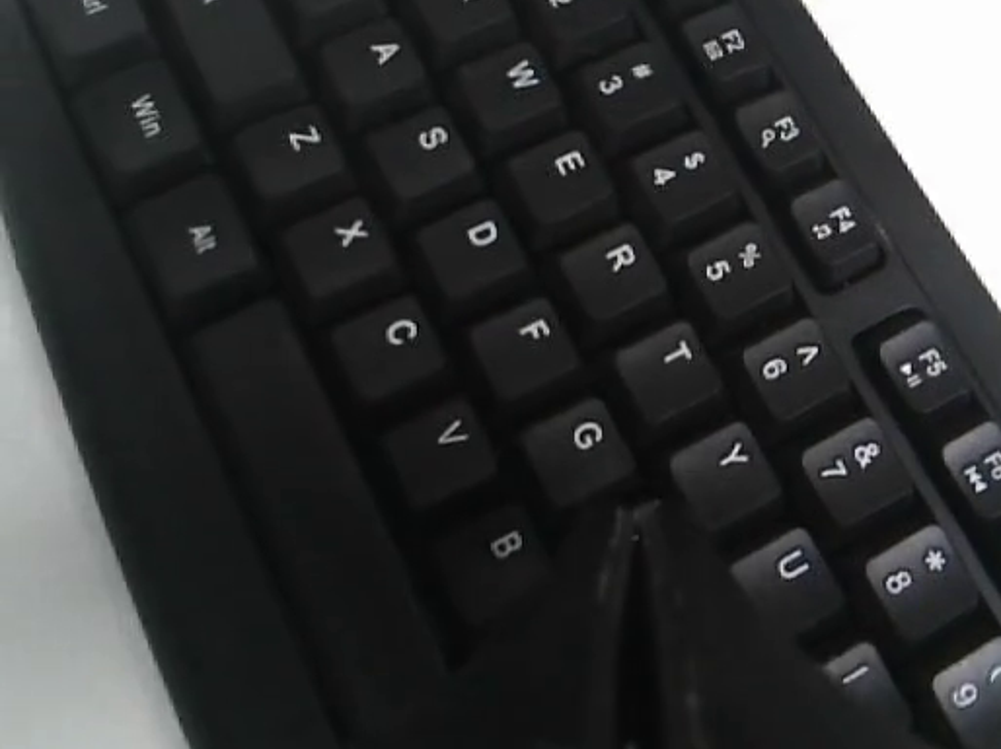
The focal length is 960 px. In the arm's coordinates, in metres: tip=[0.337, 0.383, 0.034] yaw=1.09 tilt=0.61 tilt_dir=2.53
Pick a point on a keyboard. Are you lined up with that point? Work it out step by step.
Keyboard: pixel (431, 240)
Going straight down, the gripper lands at: (614, 621)
Error right in the picture: about -0.031 m
Error up in the picture: about 0.059 m
Picture right, in the arm's axes = (cos(yaw), sin(yaw)) = (cos(1.09), sin(1.09)) = (0.462, 0.887)
Picture up, in the arm's axes = (-sin(yaw), cos(yaw)) = (-0.887, 0.462)
Move = error right * picture right + error up * picture up = -0.031 * (0.462, 0.887) + 0.059 * (-0.887, 0.462) = (-0.067, 0.000) m
Goal = tip + move = (0.337, 0.383) + (-0.067, 0.000) = (0.270, 0.383) m
Length of the move = sqrt((-0.067)^2 + 0.000^2) = 0.067 m
Lined up (within 0.02 m)? 0.067 >= 0.02, so no
